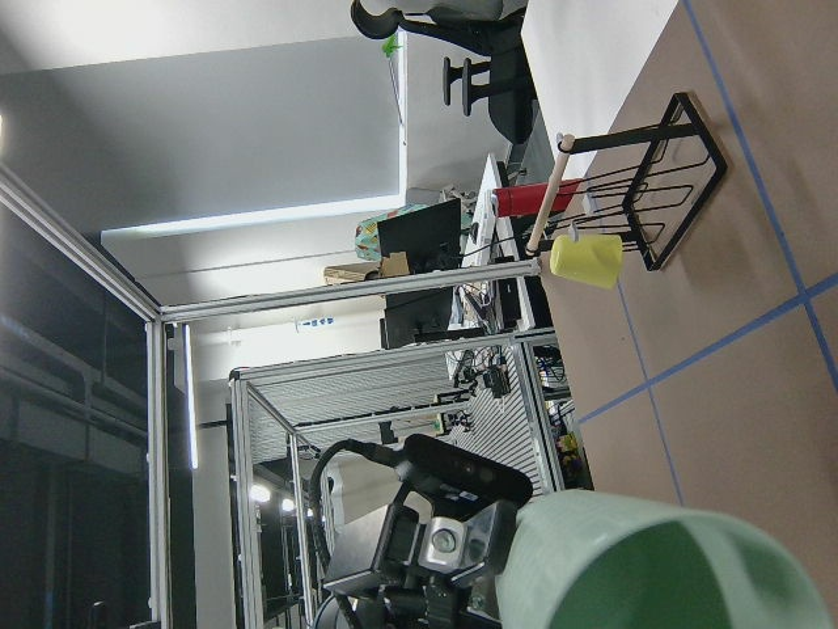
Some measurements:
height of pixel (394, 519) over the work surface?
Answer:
43.1 cm
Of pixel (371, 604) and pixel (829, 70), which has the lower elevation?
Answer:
pixel (829, 70)
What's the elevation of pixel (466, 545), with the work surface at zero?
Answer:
40.6 cm
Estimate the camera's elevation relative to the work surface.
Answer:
42.7 cm
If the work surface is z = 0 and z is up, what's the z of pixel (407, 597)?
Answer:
43.1 cm
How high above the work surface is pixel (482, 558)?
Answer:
40.3 cm
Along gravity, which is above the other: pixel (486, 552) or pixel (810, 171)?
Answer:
pixel (486, 552)
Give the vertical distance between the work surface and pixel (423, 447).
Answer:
41.0 cm
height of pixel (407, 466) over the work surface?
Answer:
42.1 cm
